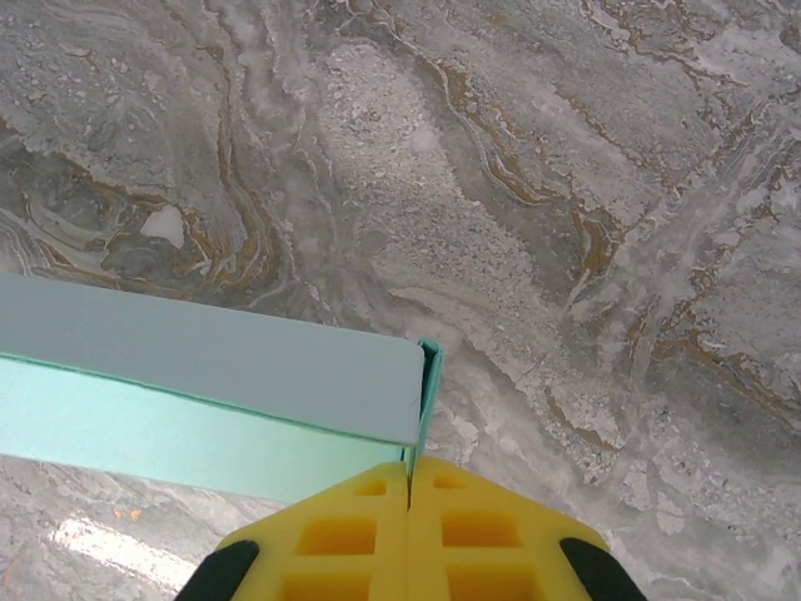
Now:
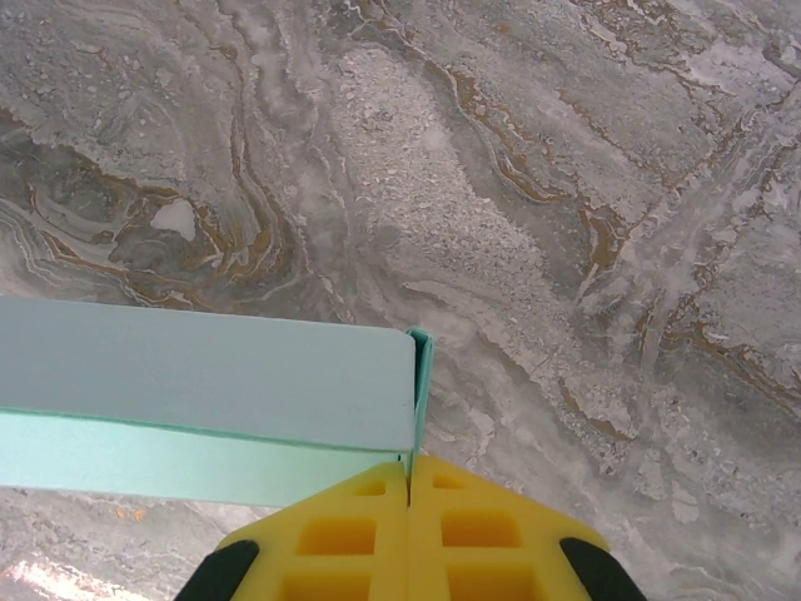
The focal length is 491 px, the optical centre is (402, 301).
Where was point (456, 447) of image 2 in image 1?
[439, 455]
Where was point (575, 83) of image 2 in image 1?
[572, 76]
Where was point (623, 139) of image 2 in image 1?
[622, 136]
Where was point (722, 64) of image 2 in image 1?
[734, 51]
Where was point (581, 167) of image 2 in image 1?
[576, 166]
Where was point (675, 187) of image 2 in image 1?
[675, 186]
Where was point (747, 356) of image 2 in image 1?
[744, 365]
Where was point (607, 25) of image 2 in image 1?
[610, 11]
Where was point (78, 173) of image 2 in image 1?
[70, 180]
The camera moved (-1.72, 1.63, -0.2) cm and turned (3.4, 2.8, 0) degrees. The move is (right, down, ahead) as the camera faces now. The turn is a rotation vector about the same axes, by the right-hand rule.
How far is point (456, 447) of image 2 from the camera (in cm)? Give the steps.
Match in image 1: (439, 455)
Lens distortion: small
With the camera's turn undone = (439, 455) rotated by (-3.4, -2.8, 0) degrees = (415, 487)
Shift in x = 415 - 456 = -41 px
Pixels from centre = 415 - 402 = 13 px
Depth = (focal length * move right - pixels from centre * move ahead) / shift = (491 * (-1.72) - 13 * (-0.2)) / (-41) = (-844.52 - (-2.6)) / (-41) = -841.92 / (-41) = 20.5 cm
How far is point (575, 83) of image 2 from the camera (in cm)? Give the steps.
Match in image 1: (572, 76)
Lens distortion: small
With the camera's turn undone = (572, 76) rotated by (-3.4, -2.8, 0) degrees = (542, 113)
Shift in x = 542 - 575 = -33 px
Pixels from centre = 542 - 402 = 140 px
Depth = (focal length * move right - pixels from centre * move ahead) / shift = (491 * (-1.72) - 140 * (-0.2)) / (-33) = (-844.52 - (-28)) / (-33) = -816.52 / (-33) = 24.7 cm
